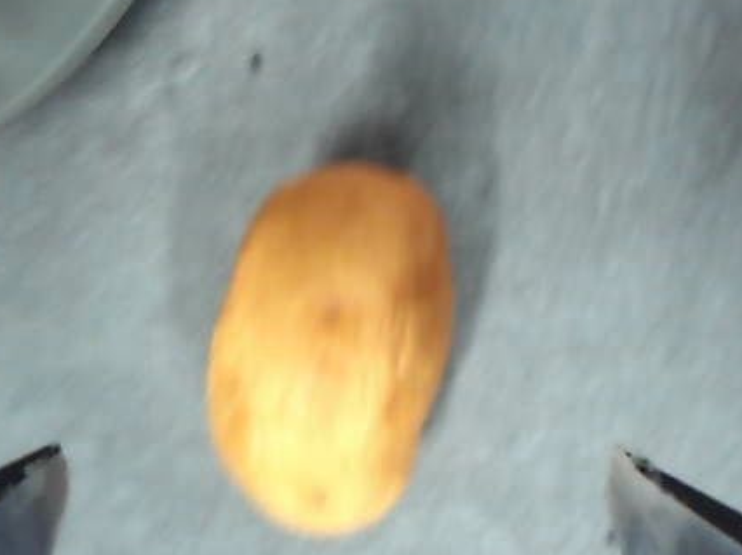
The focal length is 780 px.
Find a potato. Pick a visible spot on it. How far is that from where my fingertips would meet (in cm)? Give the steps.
Where the fingertips would meet: at (352, 467), depth ≈ 13.4 cm
Potato: at (333, 326), depth ≈ 17.9 cm
Ahead = object depth − fingertip depth = 17.9 − 13.4 = 4.5 cm
Right of the fingertips ≈ -0.4 cm
Down from the fingertips ≈ -2.4 cm
Total distance = √(ahead² + right² + down²) = √(4.5² + (-0.4)² + (-2.4)²) = 5.1 cm
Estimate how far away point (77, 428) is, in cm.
25.7
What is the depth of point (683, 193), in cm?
20.7
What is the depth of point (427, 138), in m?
0.220
